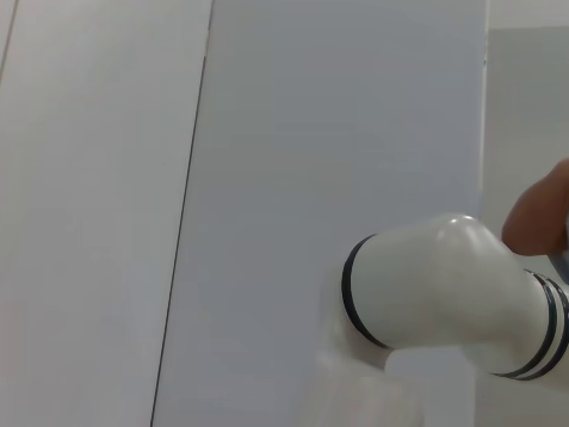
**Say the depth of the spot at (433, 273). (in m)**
0.375 metres

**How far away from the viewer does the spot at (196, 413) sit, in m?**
0.876 metres

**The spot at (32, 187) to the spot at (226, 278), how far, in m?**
0.327 metres

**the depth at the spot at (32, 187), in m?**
0.651 metres

